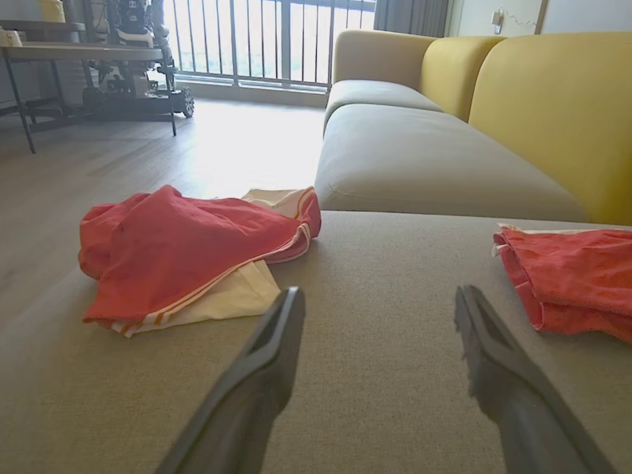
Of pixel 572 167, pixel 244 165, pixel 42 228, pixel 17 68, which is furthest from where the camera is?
pixel 17 68

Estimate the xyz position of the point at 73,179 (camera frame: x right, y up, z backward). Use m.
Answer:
(-0.971, 0.234, -1.711)

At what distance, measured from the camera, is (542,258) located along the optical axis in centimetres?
32.5

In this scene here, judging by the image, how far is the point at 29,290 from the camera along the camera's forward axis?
103.4 centimetres

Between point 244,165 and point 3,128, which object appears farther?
point 3,128

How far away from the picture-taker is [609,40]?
2.539 ft

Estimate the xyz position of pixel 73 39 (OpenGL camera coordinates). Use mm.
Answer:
(-1432, 1177, -2491)

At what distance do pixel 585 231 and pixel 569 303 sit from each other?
0.445 feet

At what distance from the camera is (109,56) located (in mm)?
2123

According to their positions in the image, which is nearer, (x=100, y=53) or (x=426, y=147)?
(x=426, y=147)

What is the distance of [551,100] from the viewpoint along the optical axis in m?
0.915

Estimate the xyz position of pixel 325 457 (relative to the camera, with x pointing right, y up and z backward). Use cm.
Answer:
(0.6, -12.9, -22.9)

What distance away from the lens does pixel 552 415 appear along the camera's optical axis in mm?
60

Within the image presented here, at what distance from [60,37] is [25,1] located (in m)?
0.562

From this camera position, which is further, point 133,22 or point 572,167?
point 133,22

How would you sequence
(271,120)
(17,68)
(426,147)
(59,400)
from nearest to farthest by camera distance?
(59,400)
(426,147)
(17,68)
(271,120)

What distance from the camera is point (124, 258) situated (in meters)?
0.338

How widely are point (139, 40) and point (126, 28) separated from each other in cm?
10.6

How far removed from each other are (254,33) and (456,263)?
3619 mm

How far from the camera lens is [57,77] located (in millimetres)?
2497

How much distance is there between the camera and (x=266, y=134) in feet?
8.193

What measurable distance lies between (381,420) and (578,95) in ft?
2.983

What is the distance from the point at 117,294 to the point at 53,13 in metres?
2.897
